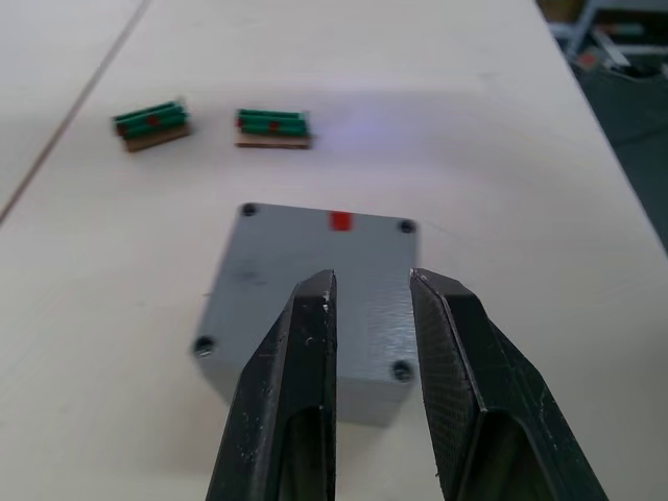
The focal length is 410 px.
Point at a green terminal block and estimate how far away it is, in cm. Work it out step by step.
Pixel: (153, 125)
Edge pixels: (119, 135), (187, 117)
Apparent size = sqrt((187 - 119)**2 + (135 - 117)**2) = 70 px
True size ~ 4.5 cm
Distance = focal length * true size / apparent size = 410 * 4.5 / 70 = 26.4 cm
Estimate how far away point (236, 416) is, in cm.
6.0
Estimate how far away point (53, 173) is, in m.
0.261
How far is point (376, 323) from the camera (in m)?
0.143
